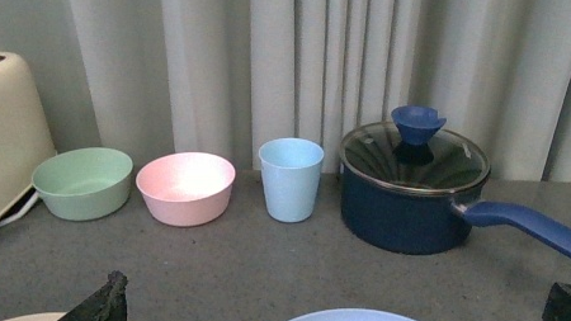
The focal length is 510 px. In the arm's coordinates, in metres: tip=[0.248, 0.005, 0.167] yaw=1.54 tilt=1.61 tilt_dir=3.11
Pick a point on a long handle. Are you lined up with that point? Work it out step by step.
Long handle: at (550, 242)
Spot straight below the gripper: below the image
Gap right in the image: about 0.218 m
Gap up in the image: about 0.290 m
Image right, in the arm's axes = (cos(yaw), sin(yaw)) = (cos(1.54), sin(1.54)) = (0.031, 1.000)
Image up, in the arm's axes = (-sin(yaw), cos(yaw)) = (-1.000, 0.031)
Move = gap right * image right + gap up * image up = 0.218 * (0.031, 1.000) + 0.290 * (-1.000, 0.031) = (-0.283, 0.227) m
Goal = tip + move = (0.248, 0.005) + (-0.283, 0.227) = (-0.035, 0.232) m
Distance to move = sqrt((-0.283)^2 + 0.227^2) = 0.363 m
Lined up (within 0.02 m)? 0.363 >= 0.02, so no
